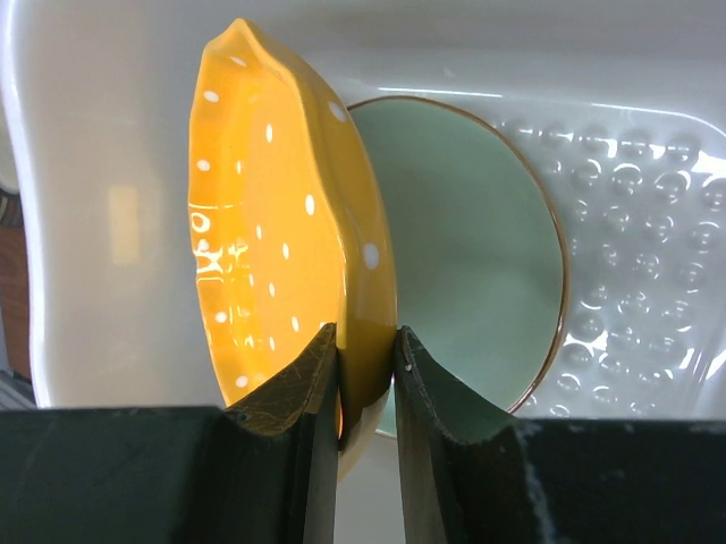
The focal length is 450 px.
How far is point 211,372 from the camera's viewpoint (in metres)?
0.302

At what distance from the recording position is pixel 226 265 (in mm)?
257

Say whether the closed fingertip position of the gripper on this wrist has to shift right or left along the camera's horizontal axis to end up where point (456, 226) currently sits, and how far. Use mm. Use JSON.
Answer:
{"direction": "right", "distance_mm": 48}

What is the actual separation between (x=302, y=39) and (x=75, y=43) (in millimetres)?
105

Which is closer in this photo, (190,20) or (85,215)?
(190,20)

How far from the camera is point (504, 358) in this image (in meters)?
0.248

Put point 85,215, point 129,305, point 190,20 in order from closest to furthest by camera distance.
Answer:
1. point 190,20
2. point 85,215
3. point 129,305

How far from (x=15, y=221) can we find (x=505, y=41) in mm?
482

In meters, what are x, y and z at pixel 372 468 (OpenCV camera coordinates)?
(0.000, 0.113, 0.266)

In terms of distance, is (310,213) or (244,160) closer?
(310,213)

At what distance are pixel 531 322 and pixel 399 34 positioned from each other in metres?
0.160

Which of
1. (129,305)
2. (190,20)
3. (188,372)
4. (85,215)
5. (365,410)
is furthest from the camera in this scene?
(188,372)

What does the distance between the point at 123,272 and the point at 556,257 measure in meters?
0.241

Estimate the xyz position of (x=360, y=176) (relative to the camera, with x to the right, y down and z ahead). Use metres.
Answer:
(-0.003, -0.028, 0.120)

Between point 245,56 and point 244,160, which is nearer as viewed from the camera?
point 245,56

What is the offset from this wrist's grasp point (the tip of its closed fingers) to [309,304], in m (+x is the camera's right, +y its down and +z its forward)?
(-0.024, -0.008, 0.029)

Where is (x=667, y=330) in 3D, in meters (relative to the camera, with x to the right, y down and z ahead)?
(0.140, 0.024, 0.209)

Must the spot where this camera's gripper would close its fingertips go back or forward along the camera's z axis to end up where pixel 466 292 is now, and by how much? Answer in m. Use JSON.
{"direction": "forward", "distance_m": 0.100}

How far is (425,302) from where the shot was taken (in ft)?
0.864

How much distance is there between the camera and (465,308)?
0.251m

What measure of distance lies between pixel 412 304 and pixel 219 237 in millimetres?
119

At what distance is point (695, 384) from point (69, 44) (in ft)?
1.071

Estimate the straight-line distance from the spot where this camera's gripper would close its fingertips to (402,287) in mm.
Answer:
122

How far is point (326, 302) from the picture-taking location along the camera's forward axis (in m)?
0.165

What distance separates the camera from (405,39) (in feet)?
0.701

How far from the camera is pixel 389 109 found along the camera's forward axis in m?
0.244

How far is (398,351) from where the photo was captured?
117 millimetres
